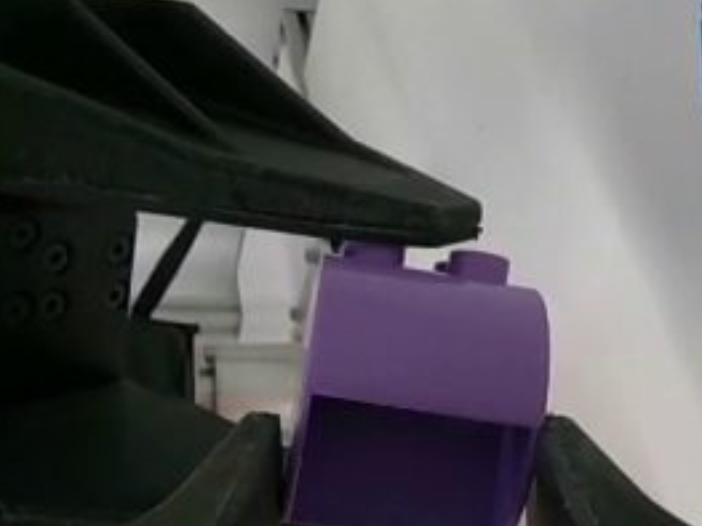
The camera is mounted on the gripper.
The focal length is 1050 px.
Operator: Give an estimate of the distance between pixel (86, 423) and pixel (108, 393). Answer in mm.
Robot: ~15 millimetres
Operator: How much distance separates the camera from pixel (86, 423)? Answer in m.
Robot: ~0.201 metres
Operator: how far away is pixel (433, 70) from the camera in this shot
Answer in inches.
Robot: ~20.0 inches
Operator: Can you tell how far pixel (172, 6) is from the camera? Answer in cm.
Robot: ~19.6 centimetres
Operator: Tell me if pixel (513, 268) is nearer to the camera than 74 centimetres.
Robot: Yes
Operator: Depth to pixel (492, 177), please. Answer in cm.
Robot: ~43.3 centimetres
